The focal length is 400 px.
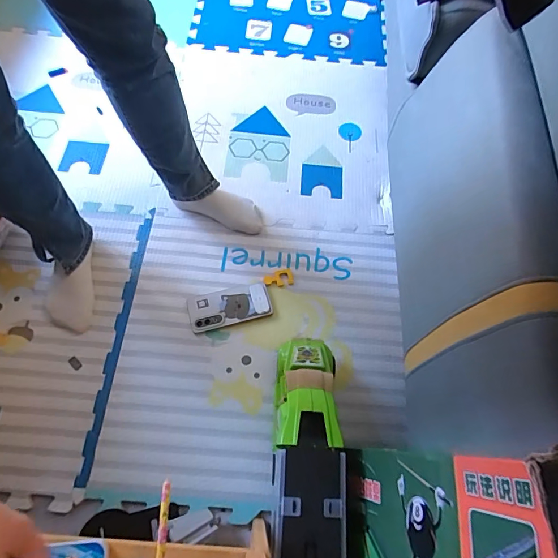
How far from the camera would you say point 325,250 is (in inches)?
34.63

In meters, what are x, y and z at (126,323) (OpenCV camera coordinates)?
(-0.295, 0.087, 0.782)

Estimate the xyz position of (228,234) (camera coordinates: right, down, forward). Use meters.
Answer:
(-0.110, -0.097, 0.886)

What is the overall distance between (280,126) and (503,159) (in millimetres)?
653

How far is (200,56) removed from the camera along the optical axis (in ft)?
3.691

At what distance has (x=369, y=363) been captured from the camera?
2.509ft

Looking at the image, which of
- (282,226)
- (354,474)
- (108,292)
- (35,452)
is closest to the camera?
(354,474)

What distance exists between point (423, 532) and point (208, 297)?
0.538 meters

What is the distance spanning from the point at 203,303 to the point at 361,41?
0.920m

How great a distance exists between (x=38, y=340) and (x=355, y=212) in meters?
0.700

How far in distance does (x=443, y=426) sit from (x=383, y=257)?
43.7 cm

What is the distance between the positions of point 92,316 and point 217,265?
26.2 cm

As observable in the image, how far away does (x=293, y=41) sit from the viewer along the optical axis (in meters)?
1.170

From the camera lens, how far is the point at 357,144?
1.013m

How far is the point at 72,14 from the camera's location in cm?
47.7

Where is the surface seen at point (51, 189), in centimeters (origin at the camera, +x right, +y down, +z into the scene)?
(-37.1, -14.6, 65.7)

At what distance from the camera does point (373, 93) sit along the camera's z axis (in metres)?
1.104

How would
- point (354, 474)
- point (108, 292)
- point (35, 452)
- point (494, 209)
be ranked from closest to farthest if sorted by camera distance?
point (494, 209) → point (354, 474) → point (35, 452) → point (108, 292)

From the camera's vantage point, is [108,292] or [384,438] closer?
[384,438]

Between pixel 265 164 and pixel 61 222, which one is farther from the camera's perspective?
pixel 265 164

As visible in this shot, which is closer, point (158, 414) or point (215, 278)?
point (158, 414)

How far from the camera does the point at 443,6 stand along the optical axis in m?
0.644

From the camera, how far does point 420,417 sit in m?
0.543
